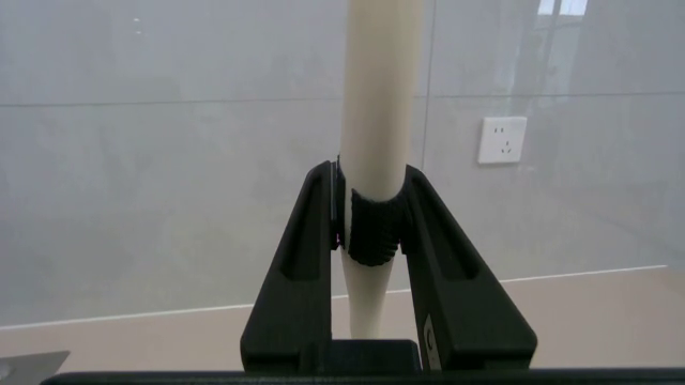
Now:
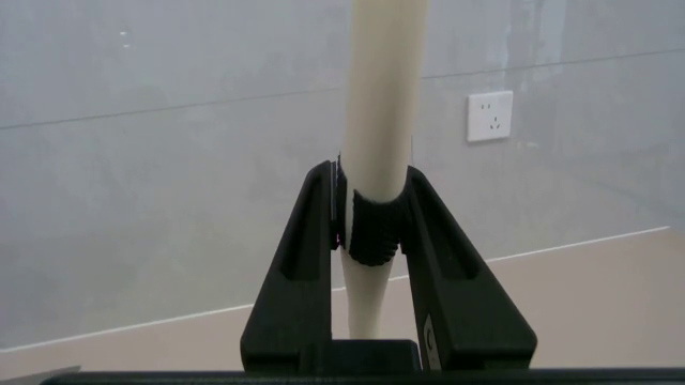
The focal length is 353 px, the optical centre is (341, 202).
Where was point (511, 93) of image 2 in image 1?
[524, 119]
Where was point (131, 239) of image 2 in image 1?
[135, 228]
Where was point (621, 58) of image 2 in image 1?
[633, 95]
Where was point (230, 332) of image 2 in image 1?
[230, 330]
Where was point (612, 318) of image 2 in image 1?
[608, 351]
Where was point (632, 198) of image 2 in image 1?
[632, 233]
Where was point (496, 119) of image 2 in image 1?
[507, 143]
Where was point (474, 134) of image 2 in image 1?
[485, 156]
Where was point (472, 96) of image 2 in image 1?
[487, 119]
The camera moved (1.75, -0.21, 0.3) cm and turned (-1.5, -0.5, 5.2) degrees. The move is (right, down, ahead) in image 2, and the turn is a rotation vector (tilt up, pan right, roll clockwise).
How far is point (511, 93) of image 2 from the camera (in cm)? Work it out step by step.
Match in image 1: (524, 119)
Lens distortion: small
With the camera's turn undone = (524, 119) rotated by (1.5, 0.5, -5.2) degrees = (520, 92)
Disparity in x = 520 - 511 = 9 px, too small to triangulate
Depth ≈ 64.1 cm
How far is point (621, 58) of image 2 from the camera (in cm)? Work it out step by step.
Match in image 1: (633, 95)
Lens distortion: small
With the camera's turn undone = (633, 95) rotated by (1.5, 0.5, -5.2) degrees = (629, 57)
Disparity in x = 629 - 621 = 8 px, too small to triangulate
Depth ≈ 66.2 cm
